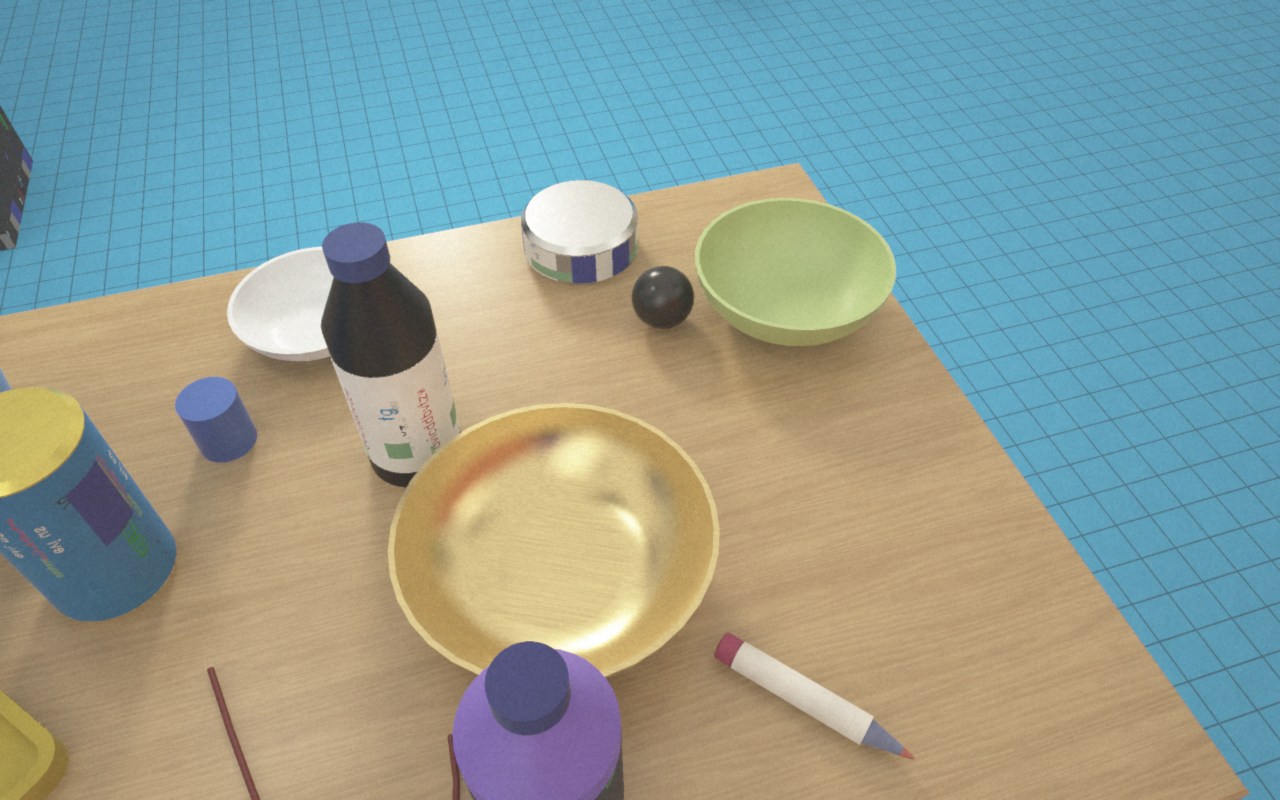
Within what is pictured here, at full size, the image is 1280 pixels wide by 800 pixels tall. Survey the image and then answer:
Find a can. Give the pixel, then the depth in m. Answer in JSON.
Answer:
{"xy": [75, 511], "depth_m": 0.434}

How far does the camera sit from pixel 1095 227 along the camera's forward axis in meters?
1.662

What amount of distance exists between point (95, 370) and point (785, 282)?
473 mm

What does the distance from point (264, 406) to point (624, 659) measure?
0.299 metres

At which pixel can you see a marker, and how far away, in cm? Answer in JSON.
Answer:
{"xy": [806, 695], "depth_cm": 45.3}

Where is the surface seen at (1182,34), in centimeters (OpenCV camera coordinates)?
(123.9, -83.5, 211.2)

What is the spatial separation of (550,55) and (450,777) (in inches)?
73.88

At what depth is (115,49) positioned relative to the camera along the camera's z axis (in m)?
2.080

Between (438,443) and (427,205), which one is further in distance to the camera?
(427,205)

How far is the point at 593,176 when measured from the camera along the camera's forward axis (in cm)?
176.5

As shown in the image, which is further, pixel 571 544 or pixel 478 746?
pixel 571 544

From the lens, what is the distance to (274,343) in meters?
0.622

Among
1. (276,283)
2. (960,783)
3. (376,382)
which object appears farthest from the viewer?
(276,283)

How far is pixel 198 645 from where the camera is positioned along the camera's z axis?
486mm

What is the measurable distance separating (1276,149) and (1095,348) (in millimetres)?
756

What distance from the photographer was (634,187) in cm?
174.2

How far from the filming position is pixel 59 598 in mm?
472

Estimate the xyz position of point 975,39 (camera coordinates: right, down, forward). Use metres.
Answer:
(0.762, -0.819, 2.099)

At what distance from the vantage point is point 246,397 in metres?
0.599
